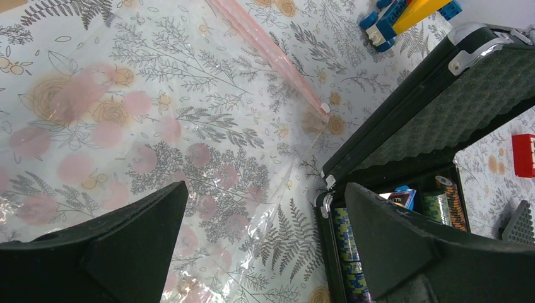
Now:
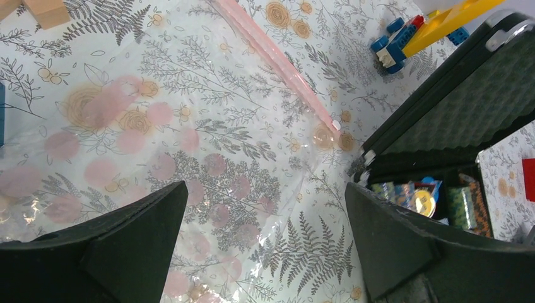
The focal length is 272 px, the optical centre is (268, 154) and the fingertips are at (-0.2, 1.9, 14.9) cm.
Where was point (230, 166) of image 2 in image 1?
[216, 156]
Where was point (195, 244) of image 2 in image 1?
[183, 238]
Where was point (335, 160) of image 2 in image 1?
[325, 144]
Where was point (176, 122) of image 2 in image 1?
[156, 111]
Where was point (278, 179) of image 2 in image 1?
[267, 167]
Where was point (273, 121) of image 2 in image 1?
[259, 106]
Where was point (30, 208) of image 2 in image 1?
[0, 210]
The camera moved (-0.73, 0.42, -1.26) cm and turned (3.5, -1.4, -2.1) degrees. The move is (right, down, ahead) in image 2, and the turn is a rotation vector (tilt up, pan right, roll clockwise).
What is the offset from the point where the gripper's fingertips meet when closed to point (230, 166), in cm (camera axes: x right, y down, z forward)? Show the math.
Same point in image 1: (216, 156)
Lens distortion: small
Without the rotation = (216, 156) rotated by (-3.5, 1.4, 2.1) degrees = (222, 171)
Disparity in x = 222 − 230 = -8 px, too small to triangulate
Depth ≈ 31.6 cm
Right of the camera = (x − centre x) × depth / focal length = (230 − 268) × 31.6 / 272 = -4.4 cm
Down from the camera = (y − centre y) × depth / focal length = (166 − 154) × 31.6 / 272 = 1.4 cm
From the fingertips = (right, down, depth) − fingertips = (-4.4, 1.4, 31.6) − (-0.2, 1.9, 14.9) = (-4.2, -0.5, 16.7) cm
Between the fingers? no
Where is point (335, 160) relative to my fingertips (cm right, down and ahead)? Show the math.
Same point in image 1: (325, 144)
Lens distortion: small
Without the rotation = (325, 144) rotated by (-3.5, 1.4, 2.1) degrees = (332, 163)
Disparity in x = 332 − 335 = -3 px, too small to triangulate
Depth ≈ 38.9 cm
Right of the camera = (x − centre x) × depth / focal length = (335 − 268) × 38.9 / 272 = 9.6 cm
Down from the camera = (y − centre y) × depth / focal length = (160 − 154) × 38.9 / 272 = 0.9 cm
From the fingertips = (right, down, depth) − fingertips = (9.6, 0.9, 38.9) − (-0.2, 1.9, 14.9) = (9.8, -1.0, 24.0) cm
Between the fingers? no
